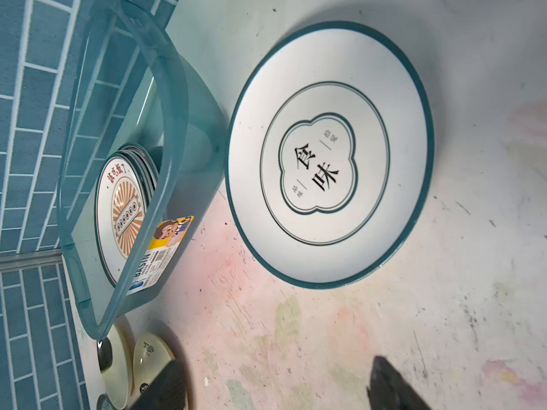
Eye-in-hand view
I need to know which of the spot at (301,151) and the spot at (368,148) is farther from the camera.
The spot at (301,151)
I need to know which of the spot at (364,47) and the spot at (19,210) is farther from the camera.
The spot at (19,210)
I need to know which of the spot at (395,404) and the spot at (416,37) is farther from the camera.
The spot at (416,37)
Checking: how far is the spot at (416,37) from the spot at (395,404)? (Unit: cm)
19.2 centimeters
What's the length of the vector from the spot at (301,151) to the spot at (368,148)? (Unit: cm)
5.8 centimeters
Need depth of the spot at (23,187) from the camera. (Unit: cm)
56.1 centimeters
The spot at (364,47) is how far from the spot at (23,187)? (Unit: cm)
67.8 centimeters
